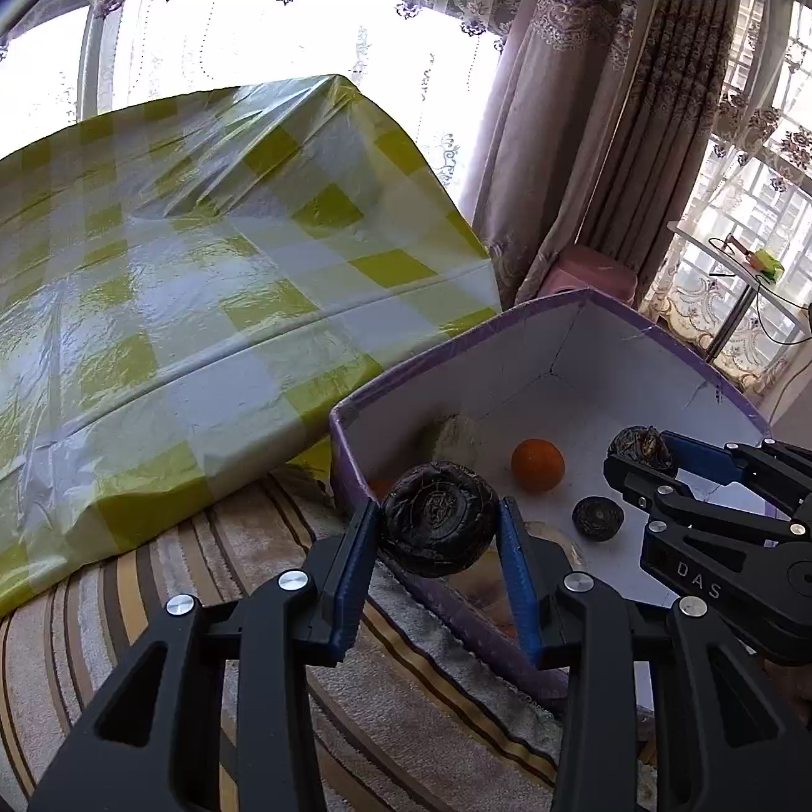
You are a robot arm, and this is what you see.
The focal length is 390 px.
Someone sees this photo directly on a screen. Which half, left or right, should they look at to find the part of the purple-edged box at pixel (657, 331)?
Right.
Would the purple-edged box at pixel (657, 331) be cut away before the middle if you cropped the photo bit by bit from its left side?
No.
